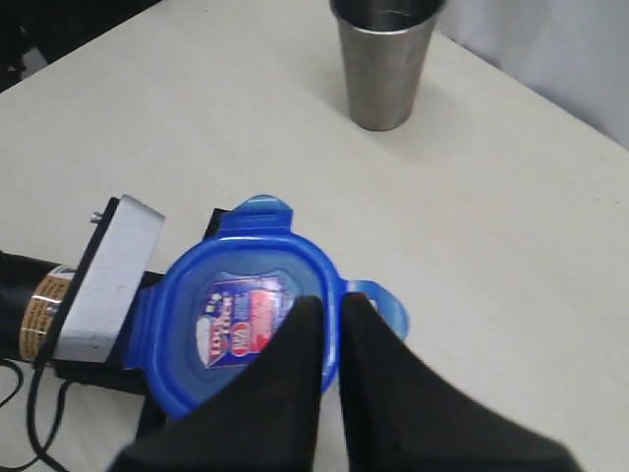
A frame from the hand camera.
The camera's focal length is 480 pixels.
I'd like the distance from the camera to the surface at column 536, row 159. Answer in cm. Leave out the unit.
41.5
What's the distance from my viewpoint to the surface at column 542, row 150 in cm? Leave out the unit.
41.9
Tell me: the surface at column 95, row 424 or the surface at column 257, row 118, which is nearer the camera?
surface at column 95, row 424
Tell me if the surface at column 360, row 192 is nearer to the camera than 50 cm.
yes
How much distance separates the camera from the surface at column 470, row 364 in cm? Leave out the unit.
34.2
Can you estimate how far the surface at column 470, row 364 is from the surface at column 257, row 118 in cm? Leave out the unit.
28.5
